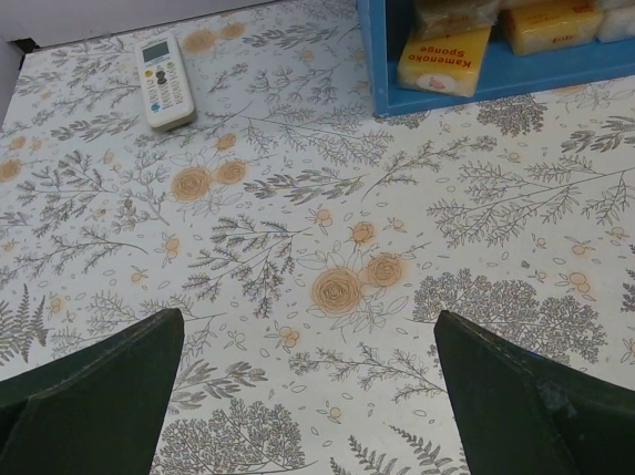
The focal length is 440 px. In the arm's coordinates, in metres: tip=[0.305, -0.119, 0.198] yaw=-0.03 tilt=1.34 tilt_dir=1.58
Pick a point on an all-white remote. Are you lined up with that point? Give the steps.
All-white remote: at (161, 66)
Where the gripper would land if lowered vertically: (345, 405)
Offset right in the image ≈ -0.185 m
Offset up in the image ≈ 0.345 m
Image right, in the arm's axes = (cos(yaw), sin(yaw)) = (cos(-0.03), sin(-0.03)) = (1.000, -0.030)
Image up, in the arm's axes = (-sin(yaw), cos(yaw)) = (0.030, 1.000)
Move = offset right × image right + offset up × image up = -0.185 × (1.000, -0.030) + 0.345 × (0.030, 1.000) = (-0.175, 0.351) m
Target = tip + move = (0.305, -0.119) + (-0.175, 0.351) = (0.130, 0.232) m
Length of the move = √((-0.175)² + 0.351²) = 0.392 m
Lined up (within 0.02 m)? 0.392 ≥ 0.02, so no
